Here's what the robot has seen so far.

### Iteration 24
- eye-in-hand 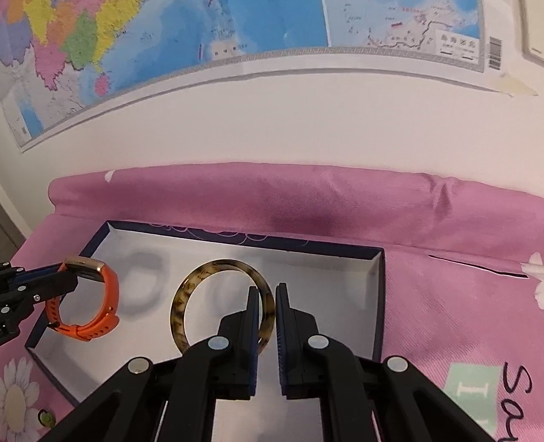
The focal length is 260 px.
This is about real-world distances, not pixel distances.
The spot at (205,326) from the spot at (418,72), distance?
~26.5 cm

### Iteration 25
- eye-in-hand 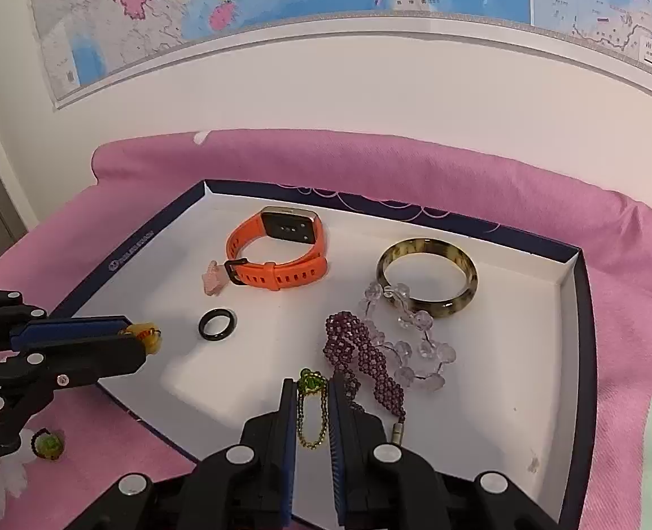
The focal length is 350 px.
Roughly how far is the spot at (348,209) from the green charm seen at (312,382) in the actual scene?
~14.5 cm

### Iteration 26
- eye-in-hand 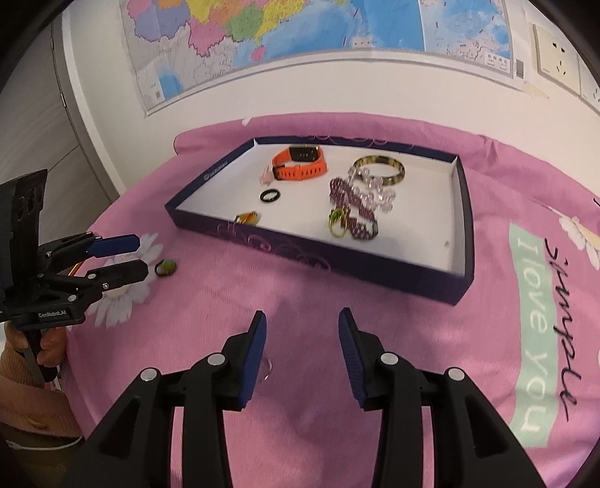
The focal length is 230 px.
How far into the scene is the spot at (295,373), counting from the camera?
~12.3 cm
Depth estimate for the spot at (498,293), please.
~12.4 cm
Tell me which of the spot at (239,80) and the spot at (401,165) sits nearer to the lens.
The spot at (401,165)
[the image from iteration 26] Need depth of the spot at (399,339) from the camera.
~12.4 cm
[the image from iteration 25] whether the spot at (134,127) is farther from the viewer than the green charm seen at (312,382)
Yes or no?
Yes
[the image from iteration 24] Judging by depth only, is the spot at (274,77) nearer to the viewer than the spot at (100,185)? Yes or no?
Yes
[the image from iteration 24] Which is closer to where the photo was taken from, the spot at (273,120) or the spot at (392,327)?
The spot at (392,327)
